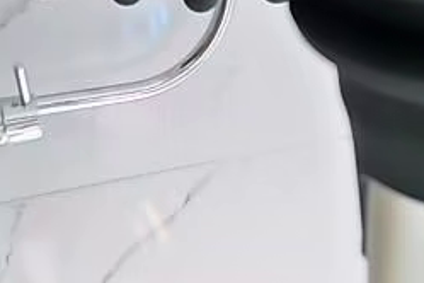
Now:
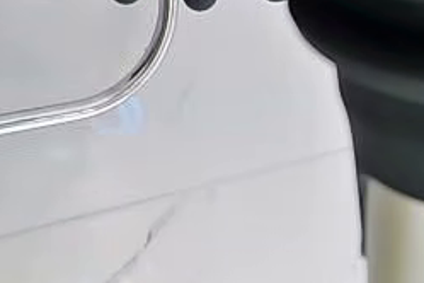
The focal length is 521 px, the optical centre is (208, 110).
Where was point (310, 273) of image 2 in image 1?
[328, 240]
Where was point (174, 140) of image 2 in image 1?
[216, 115]
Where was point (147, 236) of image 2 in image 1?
[185, 198]
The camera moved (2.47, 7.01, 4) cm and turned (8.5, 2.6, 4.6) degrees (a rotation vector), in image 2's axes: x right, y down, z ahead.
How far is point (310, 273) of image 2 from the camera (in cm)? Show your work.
Match in image 1: (328, 240)
Lens distortion: small
With the camera's turn undone = (328, 240) rotated by (-8.5, -2.6, -4.6) degrees = (322, 314)
Parallax in y = 314 − 273 = 41 px
Pixels from centre = 314 − 110 = 204 px
Depth = (focal length × move down − pixels from centre × move ahead) / parallax = (521 × 7.01 − 204 × 4) / 41 = (3652.21 − 816) / 41 = 2836.21 / 41 = 69.2 cm
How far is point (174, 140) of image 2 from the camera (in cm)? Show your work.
Match in image 1: (216, 115)
Lens distortion: small
With the camera's turn undone = (216, 115) rotated by (-8.5, -2.6, -4.6) degrees = (196, 193)
Parallax in y = 193 − 140 = 53 px
Pixels from centre = 193 − 110 = 83 px
Depth = (focal length × move down − pixels from centre × move ahead) / parallax = (521 × 7.01 − 83 × 4) / 53 = (3652.21 − 332) / 53 = 3320.21 / 53 = 62.6 cm
